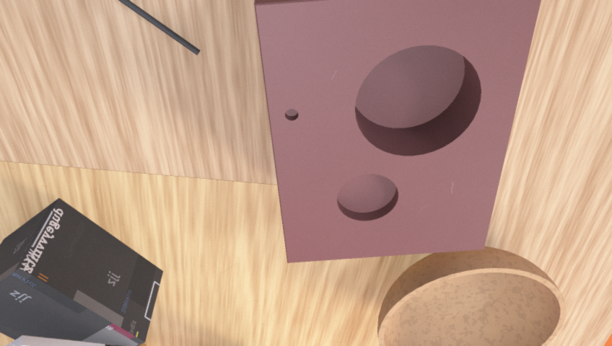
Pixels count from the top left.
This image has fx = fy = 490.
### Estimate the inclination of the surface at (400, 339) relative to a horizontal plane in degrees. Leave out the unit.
64

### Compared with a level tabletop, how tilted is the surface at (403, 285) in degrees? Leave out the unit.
78

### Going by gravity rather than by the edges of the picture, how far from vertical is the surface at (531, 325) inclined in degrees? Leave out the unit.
20

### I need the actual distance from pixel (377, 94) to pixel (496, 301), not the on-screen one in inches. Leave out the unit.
8.9

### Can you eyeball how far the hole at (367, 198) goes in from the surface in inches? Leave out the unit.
0.2

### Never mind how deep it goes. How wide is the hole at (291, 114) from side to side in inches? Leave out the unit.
0.2

